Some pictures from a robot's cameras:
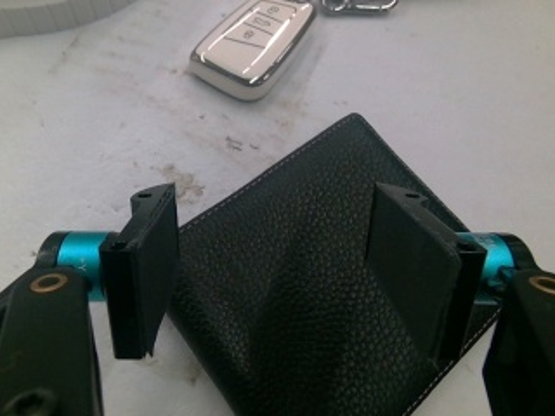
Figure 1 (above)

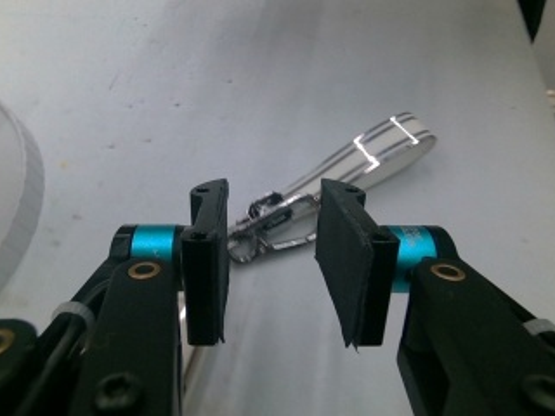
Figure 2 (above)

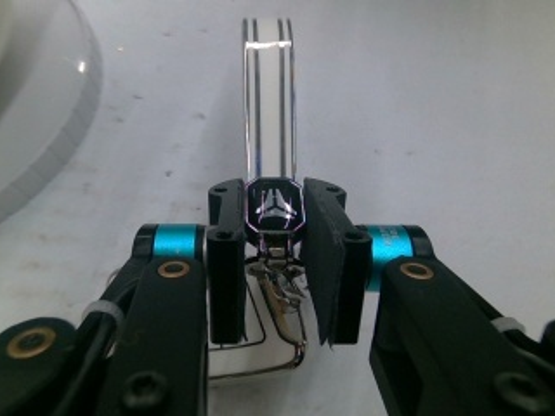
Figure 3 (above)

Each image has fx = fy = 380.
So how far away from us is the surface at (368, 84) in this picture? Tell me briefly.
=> 0.186 m.
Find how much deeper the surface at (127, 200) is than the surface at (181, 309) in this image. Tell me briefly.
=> 0.093 m, approximately.
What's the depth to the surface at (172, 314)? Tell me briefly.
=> Depth: 0.060 m.
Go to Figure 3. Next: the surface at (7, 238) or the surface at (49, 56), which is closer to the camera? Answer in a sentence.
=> The nearer one is the surface at (7, 238).
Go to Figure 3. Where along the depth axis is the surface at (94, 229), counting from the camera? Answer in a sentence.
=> The depth is 0.147 m.
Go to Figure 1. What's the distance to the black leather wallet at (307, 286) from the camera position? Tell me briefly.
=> Roughly 0.135 m from the viewpoint.
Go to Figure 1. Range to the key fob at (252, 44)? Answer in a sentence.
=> The key fob at (252, 44) sits about 0.178 m away.
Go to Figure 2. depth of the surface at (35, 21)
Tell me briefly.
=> 0.237 m from the camera.
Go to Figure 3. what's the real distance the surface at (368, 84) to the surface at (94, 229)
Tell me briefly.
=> Close to 0.142 m.
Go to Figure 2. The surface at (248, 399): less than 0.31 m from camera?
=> yes
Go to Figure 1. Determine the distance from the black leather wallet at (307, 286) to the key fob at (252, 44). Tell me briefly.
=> ~0.116 m
